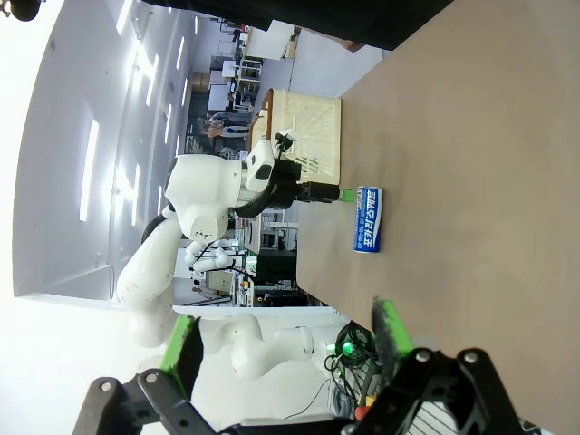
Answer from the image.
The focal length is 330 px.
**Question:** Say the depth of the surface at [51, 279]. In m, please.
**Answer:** 2.22m.

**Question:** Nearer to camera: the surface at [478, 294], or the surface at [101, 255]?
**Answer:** The surface at [478, 294].

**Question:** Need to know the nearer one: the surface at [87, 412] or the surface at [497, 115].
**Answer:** The surface at [87, 412].

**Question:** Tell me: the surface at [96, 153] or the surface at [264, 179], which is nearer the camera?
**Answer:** The surface at [264, 179].

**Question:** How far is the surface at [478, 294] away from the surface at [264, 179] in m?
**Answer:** 0.38m.

